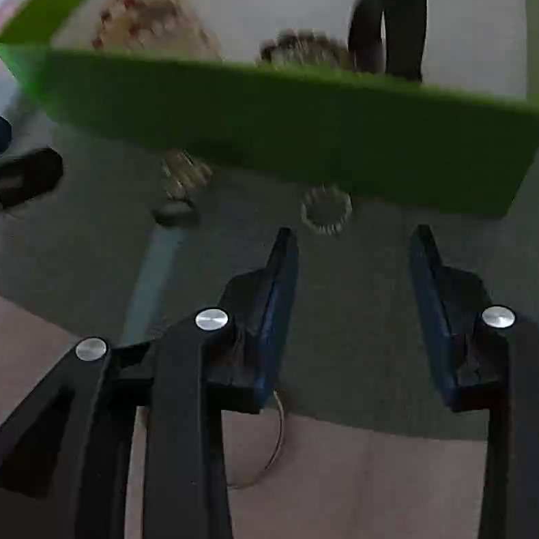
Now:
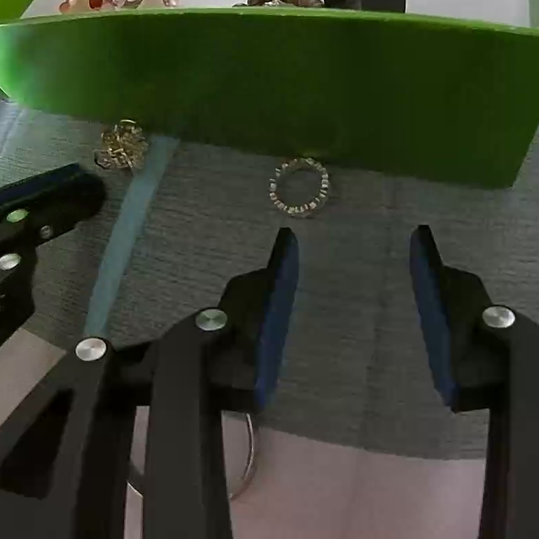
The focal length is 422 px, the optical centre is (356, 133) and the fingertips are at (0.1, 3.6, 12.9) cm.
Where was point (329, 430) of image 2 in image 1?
[344, 415]
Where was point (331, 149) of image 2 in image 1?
[350, 180]
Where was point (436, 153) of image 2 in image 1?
[443, 188]
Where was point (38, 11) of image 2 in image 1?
[76, 33]
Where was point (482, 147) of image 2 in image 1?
[480, 188]
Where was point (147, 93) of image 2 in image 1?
[182, 123]
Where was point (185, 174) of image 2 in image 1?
[220, 195]
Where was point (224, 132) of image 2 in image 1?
[253, 160]
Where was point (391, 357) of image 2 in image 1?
[401, 354]
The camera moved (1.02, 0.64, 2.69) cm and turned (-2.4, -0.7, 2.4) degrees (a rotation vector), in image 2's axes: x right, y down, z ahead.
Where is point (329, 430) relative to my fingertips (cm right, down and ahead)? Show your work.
Same point in image 1: (344, 415)
Lens distortion: noticeable, but triangulation still works here
Without the rotation = (344, 415) rotated by (2.4, 0.7, -2.4) degrees = (361, 390)
Parallax in y = 390 - 430 = -40 px
Pixels from centre = 390 - 133 = 257 px
Depth = (focal length × move down - pixels from centre × move ahead) / parallax = (422 × 0.64 - 257 × 2.69) / (-40) = (270.08 - 691.33) / (-40) = -421.25 / (-40) = 10.5 cm
Right of the camera ≈ -0.8 cm
Down from the camera ≈ 9.1 cm
Offset = (right, down, depth) - fingertips = (-0.8, 9.1, 10.5) - (0.1, 3.6, 12.9) = (-0.9, 5.5, -2.4) cm
Is that point where the fingertips would close? no
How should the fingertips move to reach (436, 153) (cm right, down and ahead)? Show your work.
Same point in image 1: (443, 188)
Lens distortion: too large to triangulate
Depth ≈ 12.6 cm
Right of the camera = (x - centre x) × depth / focal length = (436 - 356) × 12.6 / 422 = 2.4 cm
Down from the camera = (y - centre y) × depth / focal length = (153 - 133) × 12.6 / 422 = 0.6 cm
Offset = (right, down, depth) - fingertips = (2.4, 0.6, 12.6) - (0.1, 3.6, 12.9) = (2.3, -3.0, -0.3) cm
Is that point where the fingertips would close? no
